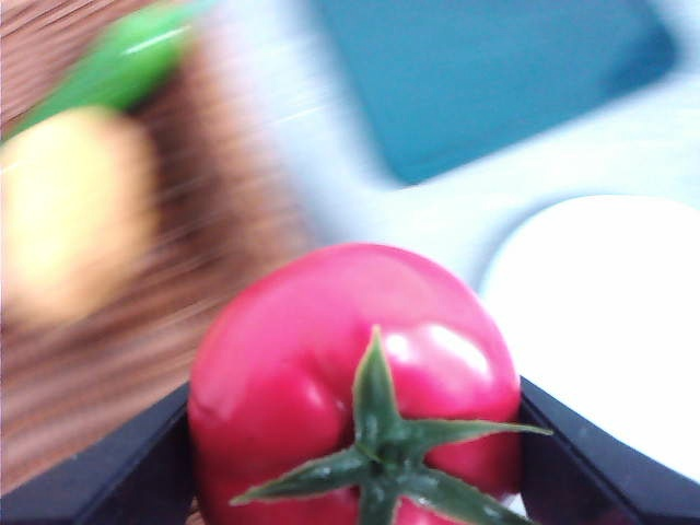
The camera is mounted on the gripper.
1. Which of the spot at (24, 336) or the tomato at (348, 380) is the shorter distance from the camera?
tomato at (348, 380)
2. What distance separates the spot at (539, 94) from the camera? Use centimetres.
34.1
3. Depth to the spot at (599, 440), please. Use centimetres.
8.6
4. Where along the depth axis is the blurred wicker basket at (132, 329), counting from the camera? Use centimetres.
25.9
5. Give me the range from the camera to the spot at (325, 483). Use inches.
3.4
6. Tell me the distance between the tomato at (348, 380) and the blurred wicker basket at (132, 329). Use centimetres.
20.4
